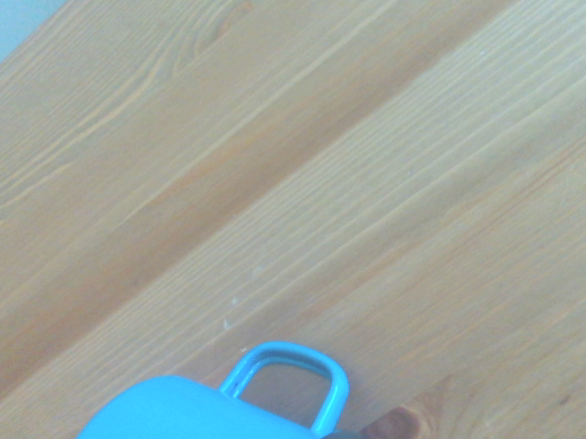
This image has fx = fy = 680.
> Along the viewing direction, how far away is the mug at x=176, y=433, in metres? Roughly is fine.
0.21 metres
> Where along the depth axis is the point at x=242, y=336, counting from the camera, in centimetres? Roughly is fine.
29 centimetres
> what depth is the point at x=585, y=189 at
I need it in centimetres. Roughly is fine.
25 centimetres
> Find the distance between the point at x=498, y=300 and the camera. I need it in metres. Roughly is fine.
0.25 metres
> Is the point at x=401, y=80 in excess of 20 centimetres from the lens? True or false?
True
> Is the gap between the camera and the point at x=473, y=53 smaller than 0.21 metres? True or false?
False
